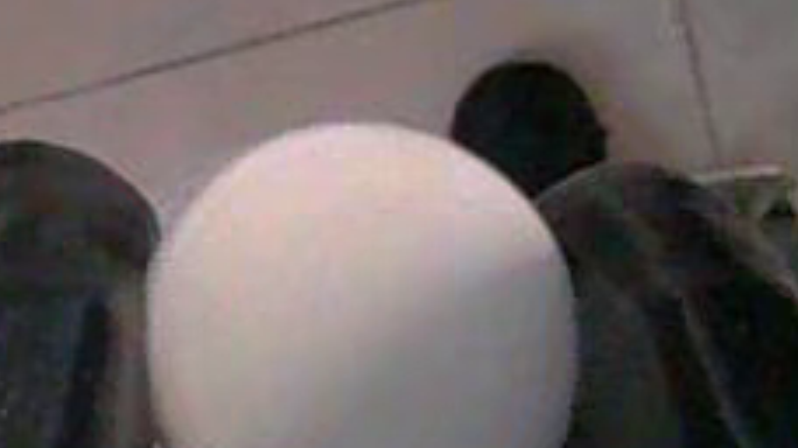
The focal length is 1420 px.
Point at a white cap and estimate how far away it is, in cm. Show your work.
Pixel: (358, 348)
Endpoints: (152, 346), (575, 346)
Apparent size = 575 - 152 = 423 px
True size ~ 2.5 cm
Distance from the camera = focal length * true size / apparent size = 1420 * 2.5 / 423 = 8.4 cm
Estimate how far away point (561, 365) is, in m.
0.084
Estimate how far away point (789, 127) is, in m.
0.615
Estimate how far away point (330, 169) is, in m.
0.089
